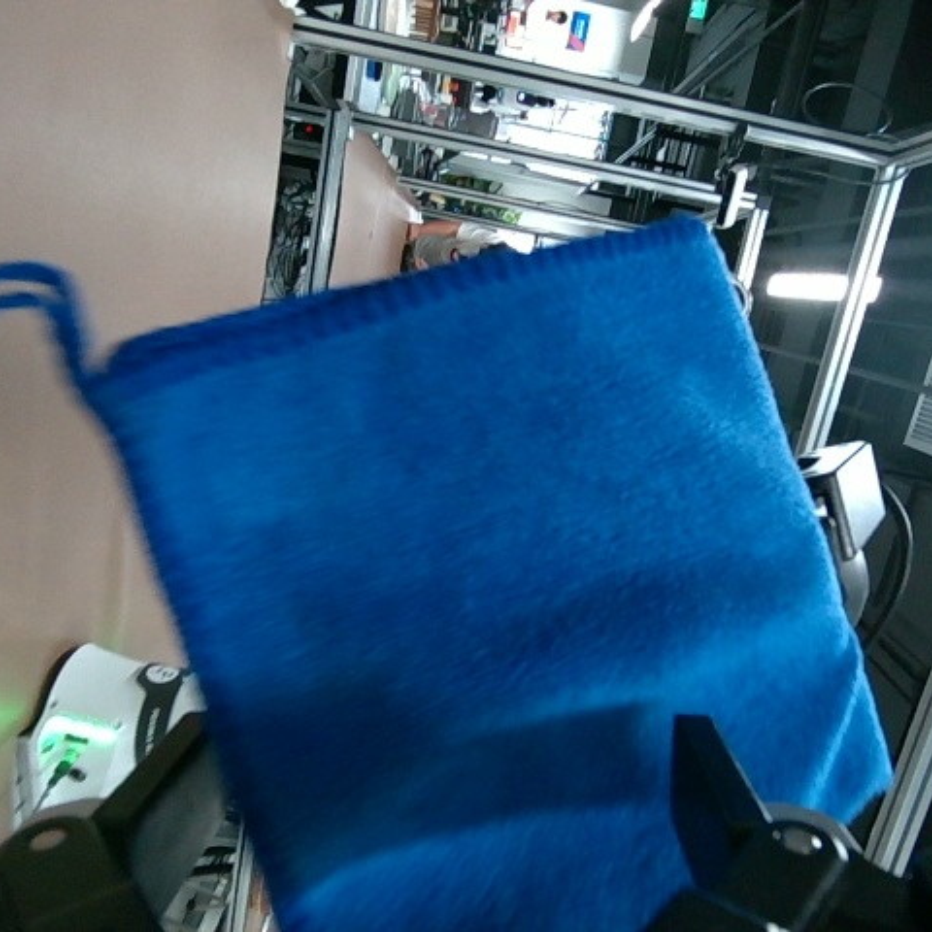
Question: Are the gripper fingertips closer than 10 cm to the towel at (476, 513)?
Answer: Yes.

